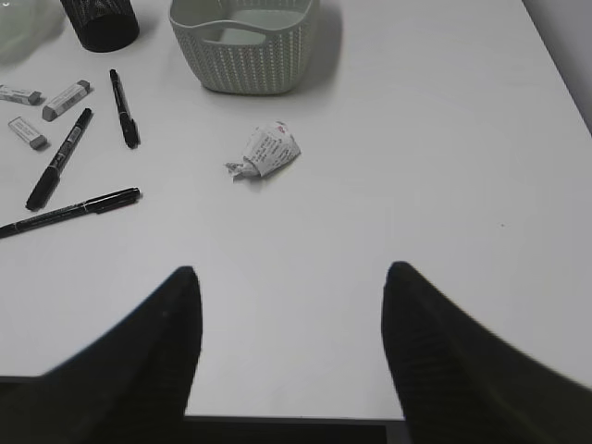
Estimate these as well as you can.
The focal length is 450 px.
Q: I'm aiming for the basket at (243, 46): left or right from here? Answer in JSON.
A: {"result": "left"}
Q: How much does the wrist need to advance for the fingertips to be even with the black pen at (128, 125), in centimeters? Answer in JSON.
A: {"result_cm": 38.2}
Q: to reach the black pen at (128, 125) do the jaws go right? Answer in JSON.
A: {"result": false}
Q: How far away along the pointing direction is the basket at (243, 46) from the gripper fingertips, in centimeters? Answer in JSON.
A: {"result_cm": 38.1}
